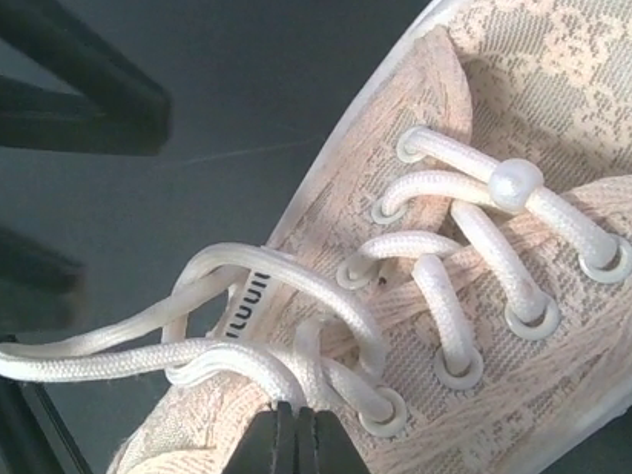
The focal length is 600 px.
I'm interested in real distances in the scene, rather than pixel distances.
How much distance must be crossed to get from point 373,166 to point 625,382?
0.215ft

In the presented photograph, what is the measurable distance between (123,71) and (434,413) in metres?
0.088

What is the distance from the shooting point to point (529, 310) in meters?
0.107

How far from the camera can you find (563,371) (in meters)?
0.105

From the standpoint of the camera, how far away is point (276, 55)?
0.737 feet

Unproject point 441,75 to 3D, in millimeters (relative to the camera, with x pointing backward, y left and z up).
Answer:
(-132, -27, 35)

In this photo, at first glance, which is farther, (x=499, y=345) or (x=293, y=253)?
(x=293, y=253)

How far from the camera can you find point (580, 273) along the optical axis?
10.8cm

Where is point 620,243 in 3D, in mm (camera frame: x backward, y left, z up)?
(-106, -52, -1)

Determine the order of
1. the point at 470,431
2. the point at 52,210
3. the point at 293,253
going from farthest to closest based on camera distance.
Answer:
1. the point at 52,210
2. the point at 293,253
3. the point at 470,431

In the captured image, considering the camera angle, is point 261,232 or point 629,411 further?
point 261,232

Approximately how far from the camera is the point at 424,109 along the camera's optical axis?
13.4cm

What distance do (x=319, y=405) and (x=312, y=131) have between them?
12.3cm

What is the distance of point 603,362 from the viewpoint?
10.5 cm

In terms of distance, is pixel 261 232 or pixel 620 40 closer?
pixel 620 40

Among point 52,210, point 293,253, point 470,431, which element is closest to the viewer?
point 470,431

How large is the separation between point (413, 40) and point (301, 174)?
7.5cm

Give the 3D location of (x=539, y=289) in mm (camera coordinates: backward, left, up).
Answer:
(-108, -39, -9)

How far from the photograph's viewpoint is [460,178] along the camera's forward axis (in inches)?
4.72

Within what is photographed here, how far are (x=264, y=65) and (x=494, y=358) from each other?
155mm

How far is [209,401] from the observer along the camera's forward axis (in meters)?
0.123

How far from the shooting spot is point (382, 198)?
0.134m

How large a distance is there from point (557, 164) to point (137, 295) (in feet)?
0.553
